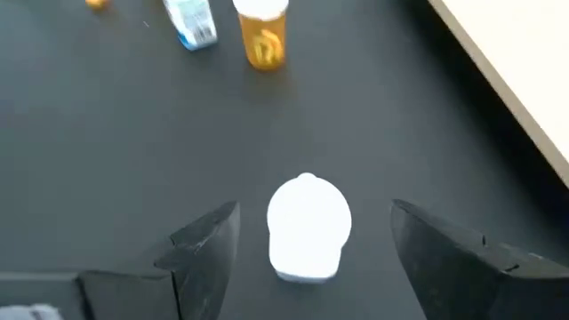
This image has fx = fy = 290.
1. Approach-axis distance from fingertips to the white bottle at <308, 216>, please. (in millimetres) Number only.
26
